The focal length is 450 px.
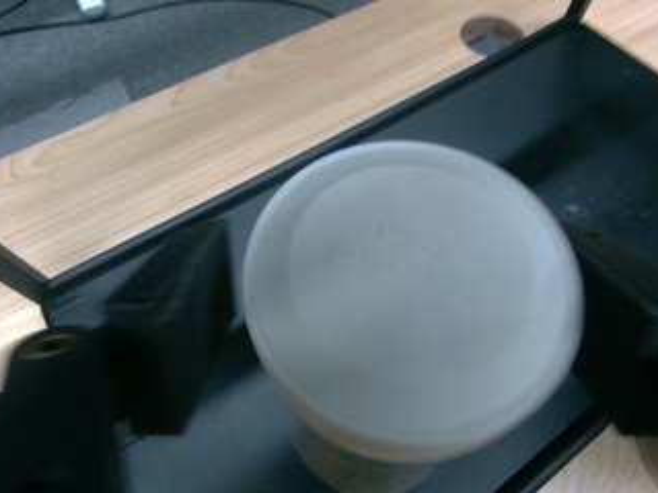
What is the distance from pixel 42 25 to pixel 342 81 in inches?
67.55

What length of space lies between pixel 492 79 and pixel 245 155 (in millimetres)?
191

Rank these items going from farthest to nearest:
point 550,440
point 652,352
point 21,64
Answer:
point 21,64, point 550,440, point 652,352

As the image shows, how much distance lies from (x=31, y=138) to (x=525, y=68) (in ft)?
4.591

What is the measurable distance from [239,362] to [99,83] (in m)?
1.478

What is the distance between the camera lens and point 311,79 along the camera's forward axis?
0.340 metres

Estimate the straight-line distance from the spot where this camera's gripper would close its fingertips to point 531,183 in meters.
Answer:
0.207

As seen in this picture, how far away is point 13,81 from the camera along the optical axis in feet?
4.707

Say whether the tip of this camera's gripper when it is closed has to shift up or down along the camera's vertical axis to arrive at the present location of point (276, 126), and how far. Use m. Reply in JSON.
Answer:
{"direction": "up", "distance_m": 0.092}

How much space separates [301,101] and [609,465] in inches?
11.29

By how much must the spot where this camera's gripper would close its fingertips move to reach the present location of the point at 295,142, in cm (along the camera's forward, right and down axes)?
(19.5, -3.7, -7.9)

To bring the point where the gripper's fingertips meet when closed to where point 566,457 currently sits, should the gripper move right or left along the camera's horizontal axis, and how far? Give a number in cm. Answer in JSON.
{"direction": "right", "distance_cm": 9.5}

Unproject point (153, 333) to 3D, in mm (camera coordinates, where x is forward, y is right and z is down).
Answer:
(72, -28, 14)

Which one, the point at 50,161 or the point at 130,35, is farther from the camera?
the point at 130,35

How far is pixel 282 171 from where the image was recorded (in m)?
0.290

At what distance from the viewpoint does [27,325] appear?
251 millimetres

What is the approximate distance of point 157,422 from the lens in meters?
0.077

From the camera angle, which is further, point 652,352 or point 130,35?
point 130,35

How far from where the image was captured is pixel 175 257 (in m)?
0.090

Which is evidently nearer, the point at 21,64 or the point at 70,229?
the point at 70,229

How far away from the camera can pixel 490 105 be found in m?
0.315

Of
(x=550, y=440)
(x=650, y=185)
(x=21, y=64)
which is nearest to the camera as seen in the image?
(x=550, y=440)

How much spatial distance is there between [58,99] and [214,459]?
1.510 meters

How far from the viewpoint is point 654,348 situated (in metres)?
0.071

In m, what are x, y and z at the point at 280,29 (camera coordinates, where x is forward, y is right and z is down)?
(1.535, -0.164, -0.745)

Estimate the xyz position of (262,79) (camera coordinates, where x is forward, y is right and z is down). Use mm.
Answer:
(341, -50, -127)

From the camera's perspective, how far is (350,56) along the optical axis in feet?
1.159
